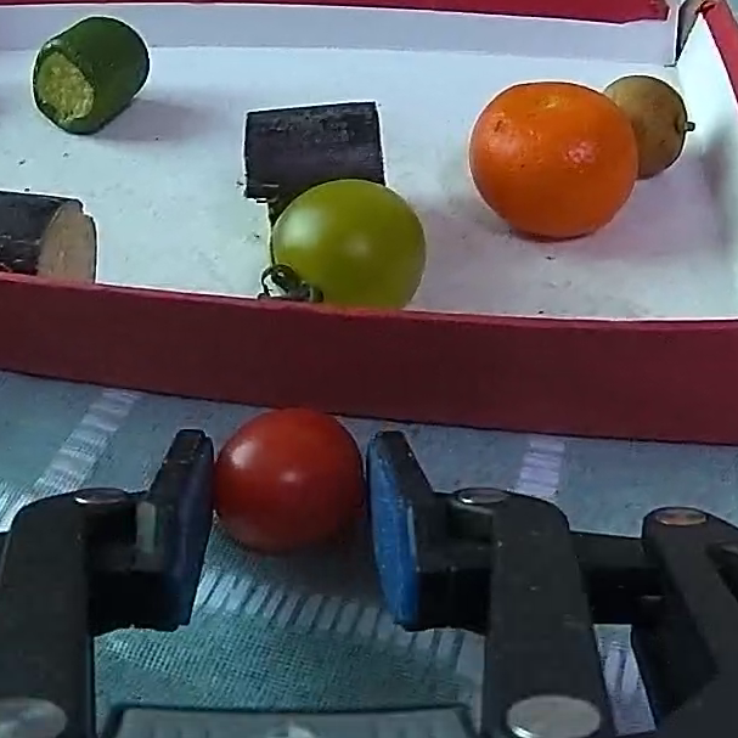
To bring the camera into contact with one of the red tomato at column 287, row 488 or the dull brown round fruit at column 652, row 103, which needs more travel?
the dull brown round fruit
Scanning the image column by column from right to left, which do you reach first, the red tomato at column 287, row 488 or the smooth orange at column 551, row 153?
the smooth orange
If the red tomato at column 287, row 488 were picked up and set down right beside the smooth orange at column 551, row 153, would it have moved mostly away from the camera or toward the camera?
away from the camera
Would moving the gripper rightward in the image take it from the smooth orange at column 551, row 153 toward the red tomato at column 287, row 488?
no
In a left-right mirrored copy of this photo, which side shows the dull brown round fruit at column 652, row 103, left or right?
left
